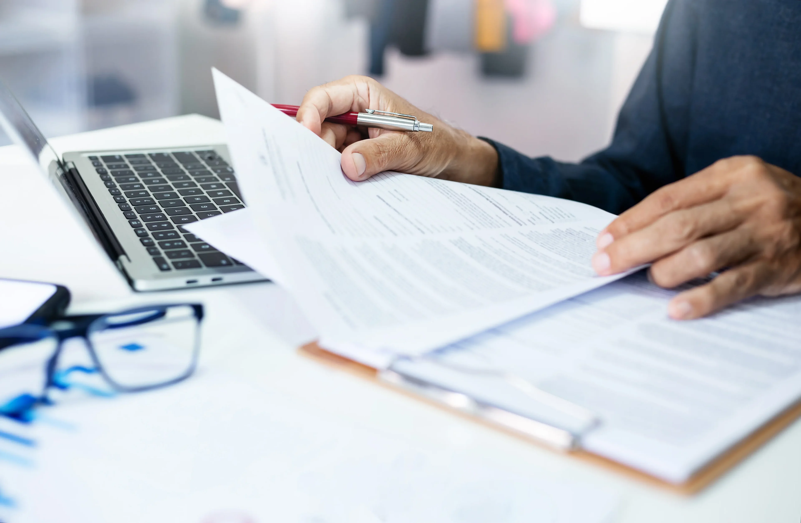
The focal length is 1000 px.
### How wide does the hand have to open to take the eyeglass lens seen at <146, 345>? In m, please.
approximately 0.055 m

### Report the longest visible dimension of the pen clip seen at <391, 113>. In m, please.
approximately 0.040 m

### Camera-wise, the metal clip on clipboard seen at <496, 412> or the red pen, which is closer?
the metal clip on clipboard

